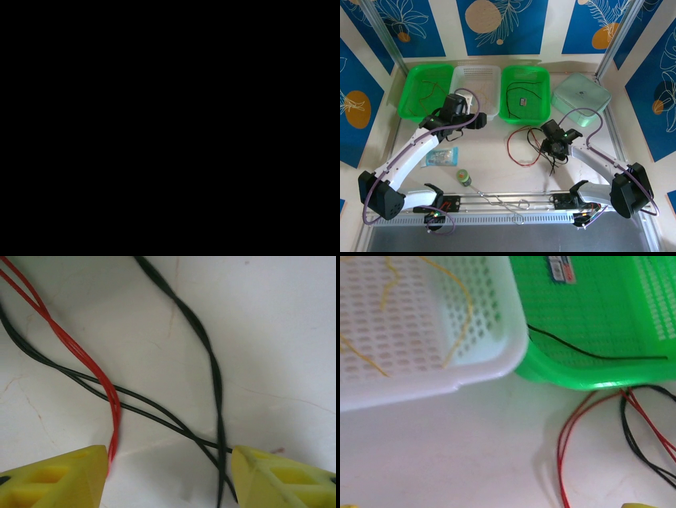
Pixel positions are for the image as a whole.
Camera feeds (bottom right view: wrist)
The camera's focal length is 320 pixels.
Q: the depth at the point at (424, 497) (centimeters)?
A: roughly 27.2 centimeters
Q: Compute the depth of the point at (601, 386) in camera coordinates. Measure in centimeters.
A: roughly 25.8 centimeters
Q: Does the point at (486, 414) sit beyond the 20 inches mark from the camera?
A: no
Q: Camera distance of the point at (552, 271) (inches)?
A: roughly 15.8 inches
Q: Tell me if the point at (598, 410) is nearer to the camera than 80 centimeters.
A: yes
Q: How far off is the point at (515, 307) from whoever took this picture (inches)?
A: roughly 9.6 inches
